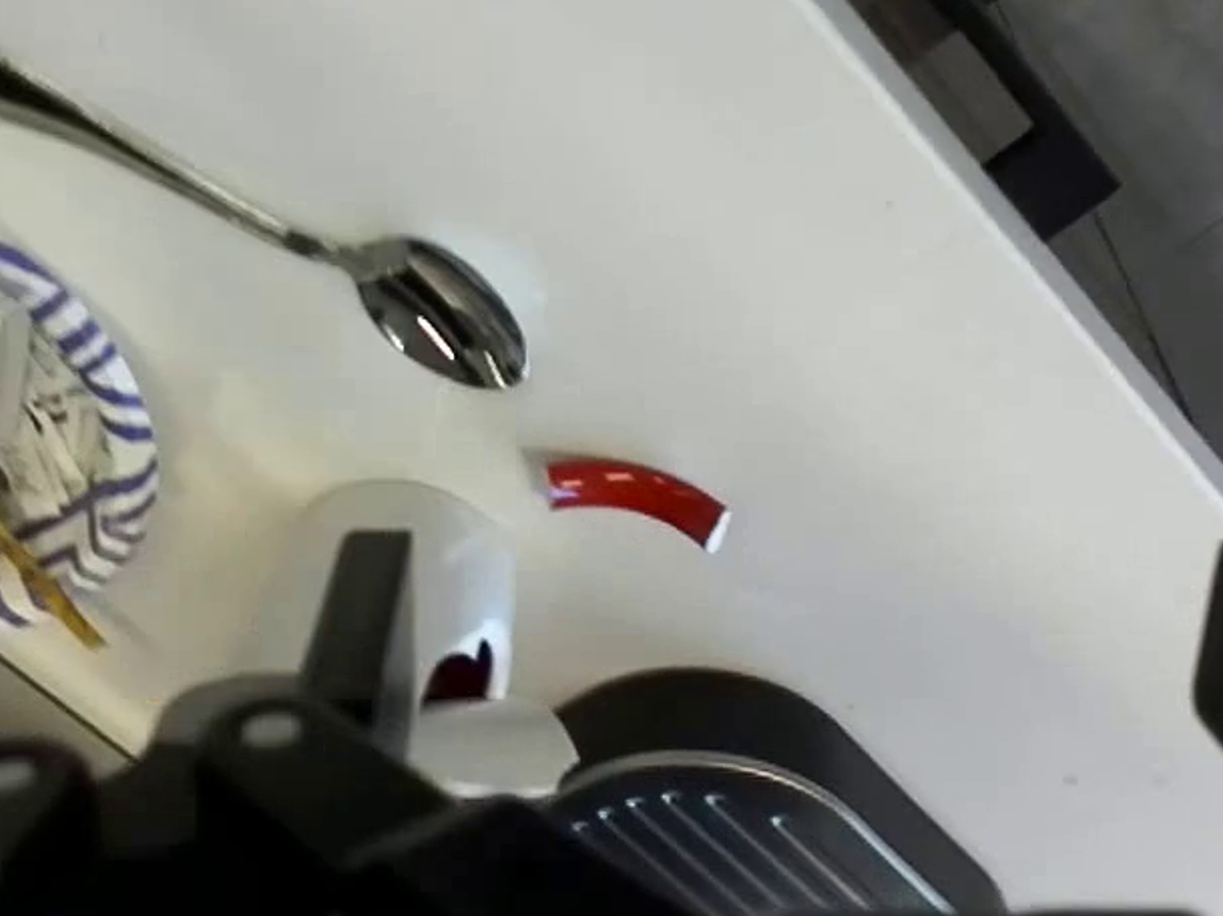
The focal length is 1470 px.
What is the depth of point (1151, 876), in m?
0.504
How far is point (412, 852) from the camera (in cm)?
9.2
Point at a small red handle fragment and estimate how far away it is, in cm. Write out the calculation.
Location: (583, 479)
Edges: (543, 473), (726, 521)
Span in pixels = sqrt((726 - 543)**2 + (521 - 473)**2) = 189 px
Real span ~ 5.5 cm
Depth = focal length * real span / span in pixels = 1470 * 5.5 / 189 = 42.8 cm
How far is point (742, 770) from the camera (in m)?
0.445
